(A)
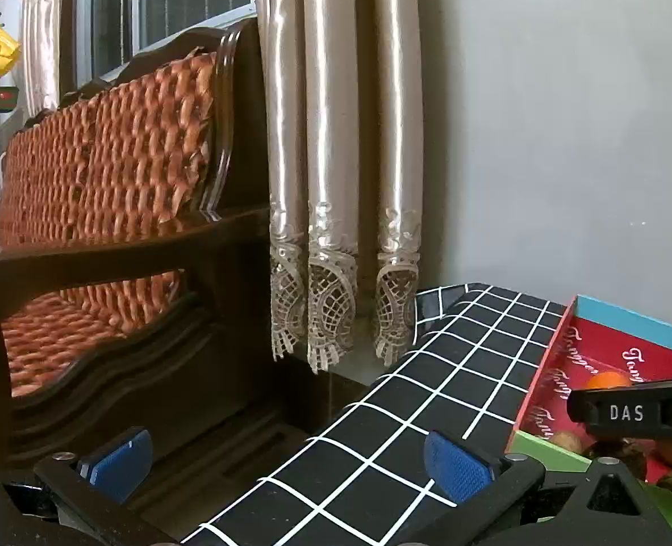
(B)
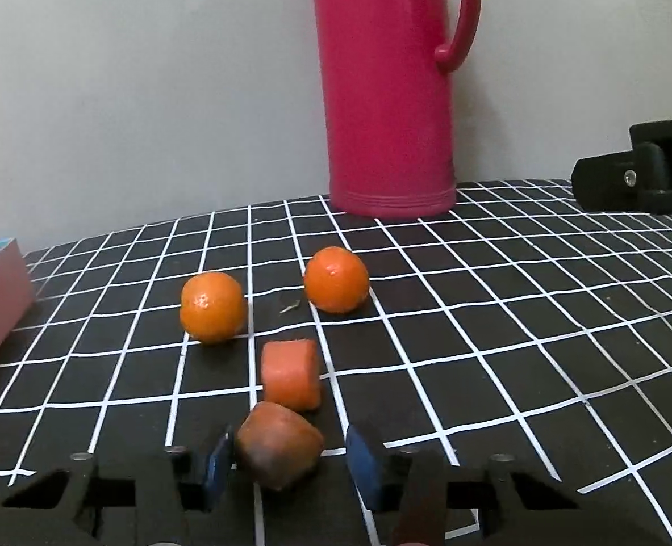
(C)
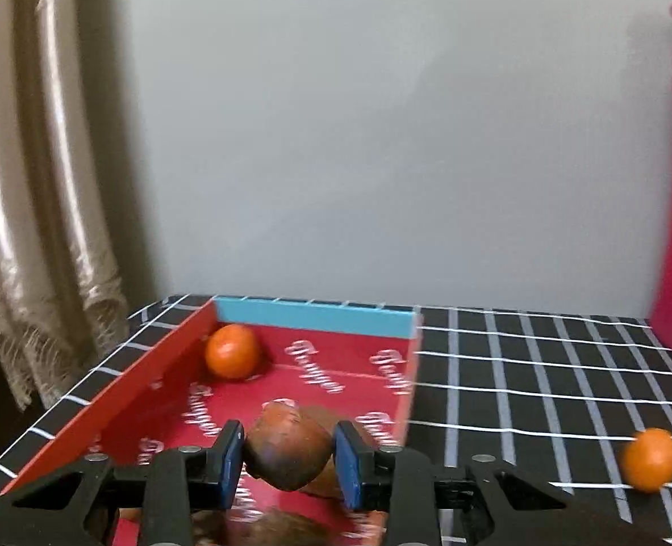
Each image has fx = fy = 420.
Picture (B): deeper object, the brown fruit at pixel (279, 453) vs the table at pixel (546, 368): the table
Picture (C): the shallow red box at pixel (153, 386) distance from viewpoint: 26 cm
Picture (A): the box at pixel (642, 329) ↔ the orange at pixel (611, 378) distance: 8 cm
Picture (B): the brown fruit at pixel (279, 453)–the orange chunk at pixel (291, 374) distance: 4 cm
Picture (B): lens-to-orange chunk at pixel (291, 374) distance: 16 cm
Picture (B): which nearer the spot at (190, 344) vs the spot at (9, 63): the spot at (190, 344)
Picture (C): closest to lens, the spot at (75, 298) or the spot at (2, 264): the spot at (2, 264)
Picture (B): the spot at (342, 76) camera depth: 36 cm
